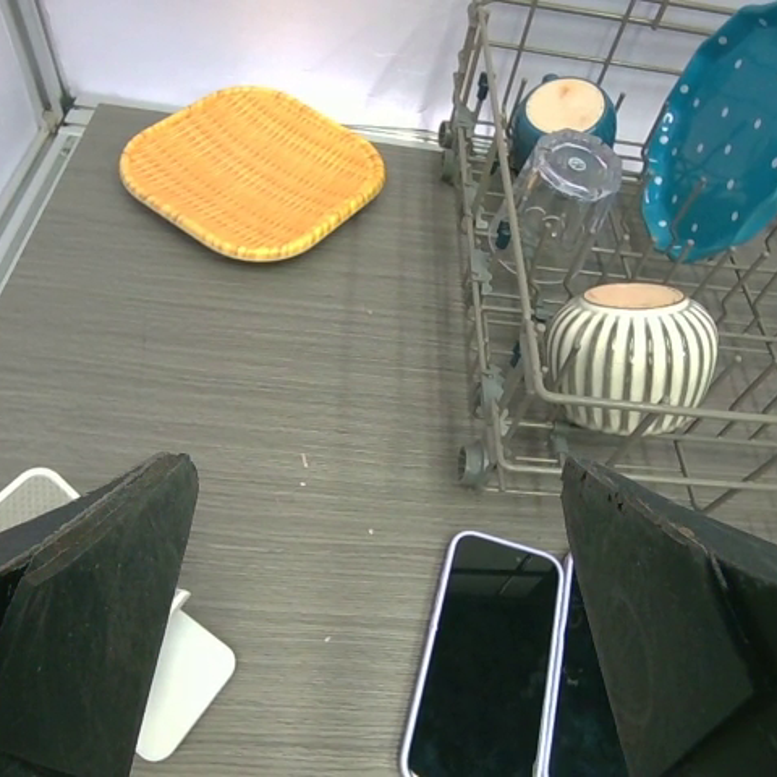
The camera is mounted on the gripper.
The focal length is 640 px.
sideways alignment to the white folding stand at (198,662) (centimetres; use signs: + is left): 10.3
forward reach from the gripper tips to the white folding stand at (198,662) (centimetres): 2.7
